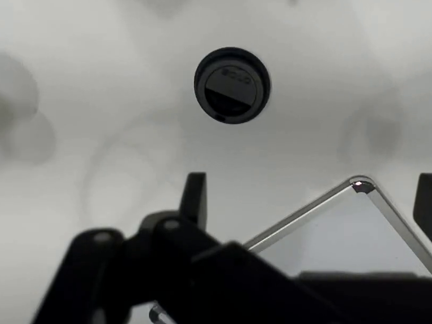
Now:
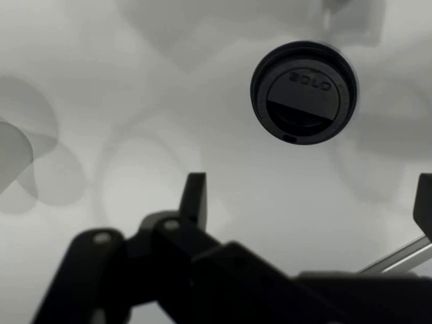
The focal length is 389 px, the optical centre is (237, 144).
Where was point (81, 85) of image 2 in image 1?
[61, 65]
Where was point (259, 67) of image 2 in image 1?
[201, 62]
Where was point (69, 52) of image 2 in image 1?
[54, 38]
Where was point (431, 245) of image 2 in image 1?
[321, 206]
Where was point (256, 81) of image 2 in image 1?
[198, 72]
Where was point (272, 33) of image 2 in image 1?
[211, 38]
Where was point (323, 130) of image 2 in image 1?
[244, 113]
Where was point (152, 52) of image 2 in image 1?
[121, 45]
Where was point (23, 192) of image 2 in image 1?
[0, 151]
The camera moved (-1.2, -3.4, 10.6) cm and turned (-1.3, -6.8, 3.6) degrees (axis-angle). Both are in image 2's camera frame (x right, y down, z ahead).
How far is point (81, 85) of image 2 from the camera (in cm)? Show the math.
Same point in image 1: (61, 65)
Lens distortion: small
Corrected for the turn = (61, 65) rotated by (1.3, 6.8, -3.6) degrees = (109, 69)
Disparity in x = 109 - 81 = 28 px
Pixels from centre = 109 - 237 = -128 px
Depth = (focal length * move right - pixels from centre * move ahead) / disparity = (389 * (-1.2) - (-128) * 10.6) / 28 = (-466.8 - (-1356.8)) / 28 = 890 / 28 = 31.8 cm
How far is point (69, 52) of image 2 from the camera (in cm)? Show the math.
Same point in image 1: (54, 38)
Lens distortion: small
Corrected for the turn = (54, 38) rotated by (1.3, 6.8, -3.6) degrees = (101, 44)
Disparity in x = 101 - 69 = 32 px
Pixels from centre = 101 - 237 = -136 px
Depth = (focal length * move right - pixels from centre * move ahead) / disparity = (389 * (-1.2) - (-136) * 10.6) / 32 = (-466.8 - (-1441.6)) / 32 = 974.8 / 32 = 30.5 cm
